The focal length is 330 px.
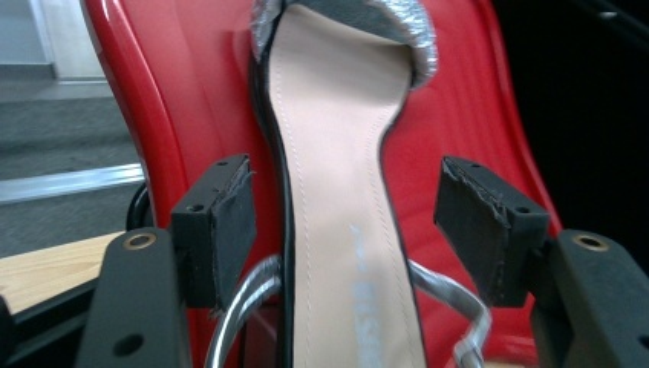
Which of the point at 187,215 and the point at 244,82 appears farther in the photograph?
the point at 244,82

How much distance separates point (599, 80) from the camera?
3.011 feet

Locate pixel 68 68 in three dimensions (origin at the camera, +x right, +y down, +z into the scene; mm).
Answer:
(-1113, -503, 1429)

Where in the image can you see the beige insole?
(337, 190)

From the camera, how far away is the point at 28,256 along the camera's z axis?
1.363ft

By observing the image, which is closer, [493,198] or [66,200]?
[493,198]

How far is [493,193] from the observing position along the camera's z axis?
0.263 ft

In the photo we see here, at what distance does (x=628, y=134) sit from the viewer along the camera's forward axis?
897mm

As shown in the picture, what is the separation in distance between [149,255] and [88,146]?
4.783 ft

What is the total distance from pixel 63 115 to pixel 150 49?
1.497 m

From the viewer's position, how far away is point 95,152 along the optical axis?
1236 millimetres

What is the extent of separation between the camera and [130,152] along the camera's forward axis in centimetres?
129.1

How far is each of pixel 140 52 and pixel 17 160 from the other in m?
1.373

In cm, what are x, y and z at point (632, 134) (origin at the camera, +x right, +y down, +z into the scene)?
(83.3, -13.5, 89.1)

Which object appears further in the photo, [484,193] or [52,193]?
[52,193]

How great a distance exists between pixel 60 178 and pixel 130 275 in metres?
1.348

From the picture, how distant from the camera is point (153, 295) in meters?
0.059

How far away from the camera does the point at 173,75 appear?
14.4 centimetres
